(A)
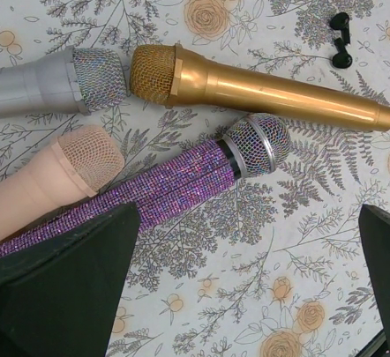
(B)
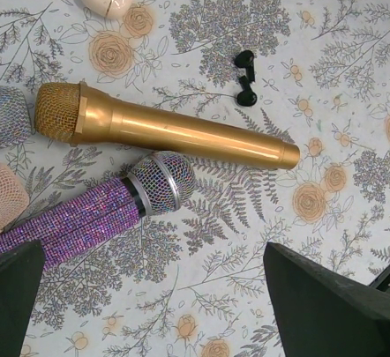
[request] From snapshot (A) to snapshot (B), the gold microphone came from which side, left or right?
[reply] right
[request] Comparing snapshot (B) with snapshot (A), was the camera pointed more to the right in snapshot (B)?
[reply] yes
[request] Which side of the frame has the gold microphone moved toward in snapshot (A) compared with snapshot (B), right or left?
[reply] right
